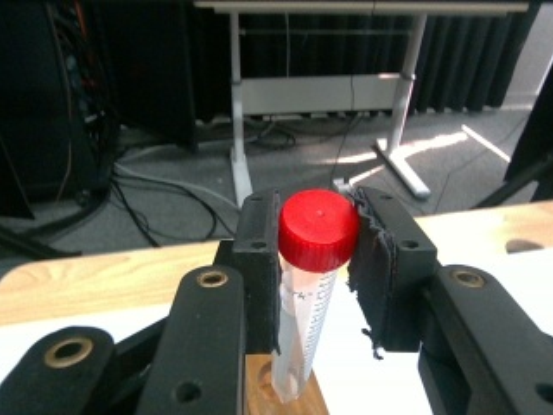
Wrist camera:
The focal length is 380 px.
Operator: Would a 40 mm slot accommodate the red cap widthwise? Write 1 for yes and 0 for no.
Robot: 1
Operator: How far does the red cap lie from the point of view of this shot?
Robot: 86 mm from the camera.
